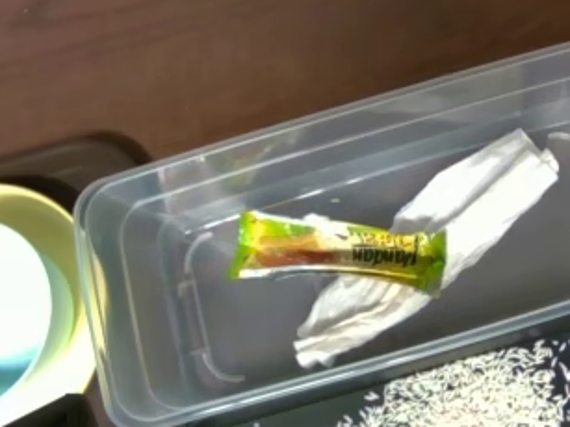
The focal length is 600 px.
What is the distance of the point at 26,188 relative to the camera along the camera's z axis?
1.519 ft

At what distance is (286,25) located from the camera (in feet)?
1.482

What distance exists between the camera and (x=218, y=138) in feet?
1.453

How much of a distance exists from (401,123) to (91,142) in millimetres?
236

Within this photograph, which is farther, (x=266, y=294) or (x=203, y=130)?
(x=203, y=130)

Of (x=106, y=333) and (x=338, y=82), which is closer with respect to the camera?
(x=106, y=333)

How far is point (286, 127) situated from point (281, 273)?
10.5cm

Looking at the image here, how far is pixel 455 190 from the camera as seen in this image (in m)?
0.367

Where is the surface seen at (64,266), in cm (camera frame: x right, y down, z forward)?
(-14.0, 3.5, 41.8)

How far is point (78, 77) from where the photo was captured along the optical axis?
481 mm

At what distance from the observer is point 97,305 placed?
0.322 metres

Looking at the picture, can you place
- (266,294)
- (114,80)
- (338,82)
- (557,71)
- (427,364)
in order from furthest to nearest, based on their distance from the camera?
(114,80) → (338,82) → (266,294) → (427,364) → (557,71)

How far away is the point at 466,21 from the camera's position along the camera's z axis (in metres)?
0.419

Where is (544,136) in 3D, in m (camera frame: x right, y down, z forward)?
(0.169, -0.051, 0.373)

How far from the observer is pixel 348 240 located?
14.52 inches

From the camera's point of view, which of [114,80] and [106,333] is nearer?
[106,333]

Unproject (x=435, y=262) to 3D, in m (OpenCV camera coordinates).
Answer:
(0.090, 0.029, 0.351)

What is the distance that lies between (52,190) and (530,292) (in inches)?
13.21

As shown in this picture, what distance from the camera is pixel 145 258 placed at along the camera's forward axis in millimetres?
379

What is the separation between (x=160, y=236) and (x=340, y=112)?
0.153 m

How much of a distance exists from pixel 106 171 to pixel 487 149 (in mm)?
264

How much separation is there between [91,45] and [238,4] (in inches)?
4.53

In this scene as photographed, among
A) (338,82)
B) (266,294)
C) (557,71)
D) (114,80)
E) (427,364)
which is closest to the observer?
(557,71)
